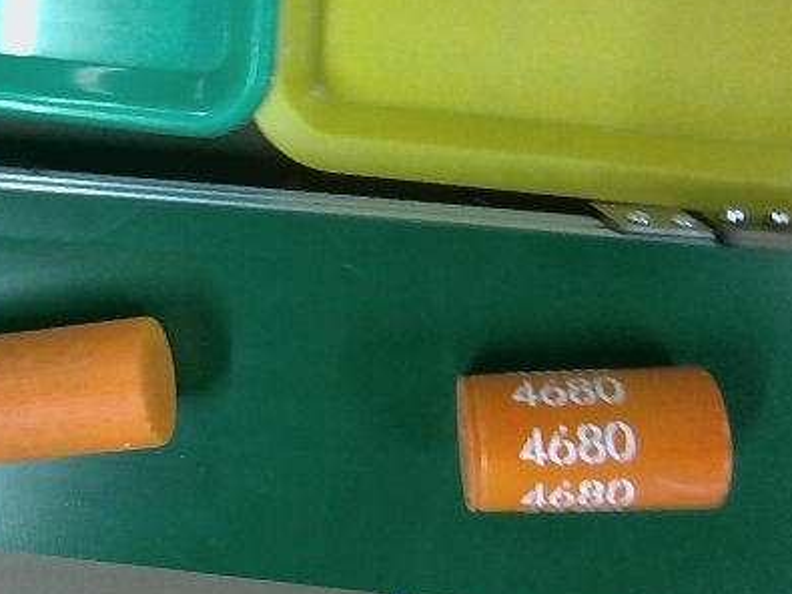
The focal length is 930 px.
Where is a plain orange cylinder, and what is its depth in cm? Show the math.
Location: (89, 388)
Edges: (37, 332), (53, 456)
Apparent size = sqrt((53 - 37)**2 + (456 - 332)**2) = 125 px
Actual size ~ 4.3 cm
Distance = focal length * actual size / apparent size = 930 * 4.3 / 125 = 32.0 cm
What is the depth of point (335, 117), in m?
0.359
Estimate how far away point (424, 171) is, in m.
0.352
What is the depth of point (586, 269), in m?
0.322
